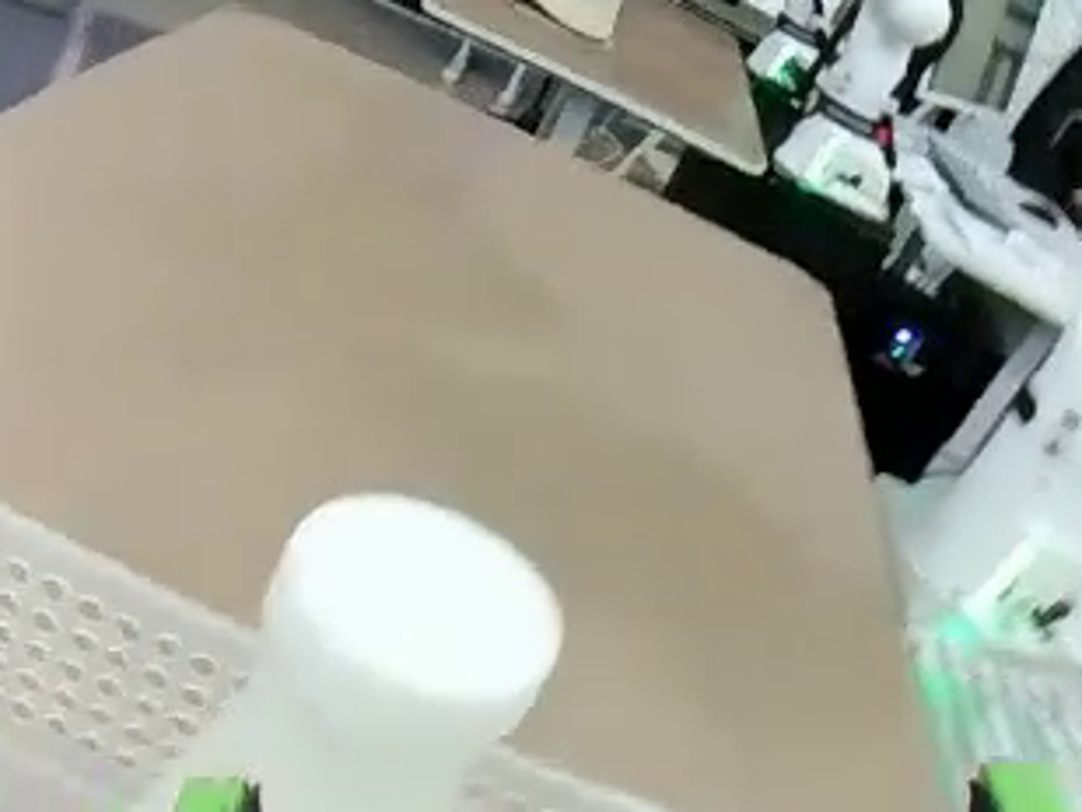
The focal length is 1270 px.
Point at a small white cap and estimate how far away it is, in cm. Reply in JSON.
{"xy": [411, 621], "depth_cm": 21.2}
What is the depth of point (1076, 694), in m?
1.02
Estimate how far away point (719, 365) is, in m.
0.85
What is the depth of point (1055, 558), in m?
0.99
